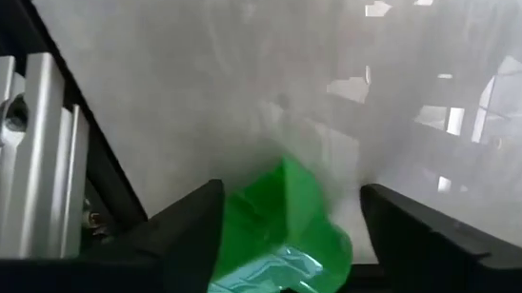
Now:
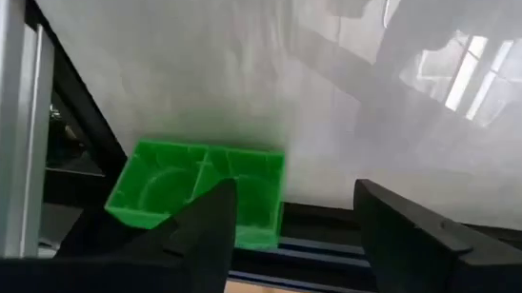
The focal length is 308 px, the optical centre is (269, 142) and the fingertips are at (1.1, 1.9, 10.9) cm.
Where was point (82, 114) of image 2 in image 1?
[110, 194]
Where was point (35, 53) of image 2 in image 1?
[71, 137]
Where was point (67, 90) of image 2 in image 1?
[98, 171]
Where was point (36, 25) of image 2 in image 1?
[73, 105]
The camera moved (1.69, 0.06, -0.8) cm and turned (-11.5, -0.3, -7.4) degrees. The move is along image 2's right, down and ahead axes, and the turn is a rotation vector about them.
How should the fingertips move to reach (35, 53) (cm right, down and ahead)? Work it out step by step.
Same point in image 1: (71, 137)
Lens distortion: small
With the camera's turn undone = (71, 137) rotated by (11.5, 0.3, 7.4) degrees = (73, 48)
Parallax in x = 73 - 35 = 38 px
Pixels from centre = 73 - 269 = -196 px
Depth = (focal length * move right - pixels from centre * move ahead) / parallax = (308 * 1.69 - (-196) * (-0.8)) / 38 = (520.52 - 156.8) / 38 = 363.72 / 38 = 9.6 cm
Right of the camera = (x - centre x) * depth / focal length = (35 - 269) * 9.6 / 308 = -7.3 cm
Down from the camera = (y - centre y) * depth / focal length = (53 - 142) * 9.6 / 308 = -2.8 cm
From the fingertips = (right, down, depth) - fingertips = (-7.3, -2.8, 9.6) - (1.1, 1.9, 10.9) = (-8.4, -4.7, -1.3) cm
If I closed now, would that point be between the fingertips? no
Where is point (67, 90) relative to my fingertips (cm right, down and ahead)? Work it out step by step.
Same point in image 1: (98, 171)
Lens distortion: small
With the camera's turn undone = (98, 171) rotated by (11.5, 0.3, 7.4) degrees = (100, 87)
Parallax in x = 100 - 67 = 33 px
Pixels from centre = 100 - 269 = -169 px
Depth = (focal length * move right - pixels from centre * move ahead) / parallax = (308 * 1.69 - (-169) * (-0.8)) / 33 = (520.52 - 135.2) / 33 = 385.32 / 33 = 11.7 cm
Right of the camera = (x - centre x) * depth / focal length = (67 - 269) * 11.7 / 308 = -7.7 cm
Down from the camera = (y - centre y) * depth / focal length = (90 - 142) * 11.7 / 308 = -2.0 cm
From the fingertips = (right, down, depth) - fingertips = (-7.7, -2.0, 11.7) - (1.1, 1.9, 10.9) = (-8.8, -3.9, 0.8) cm
If I closed now, would that point be between the fingertips? no
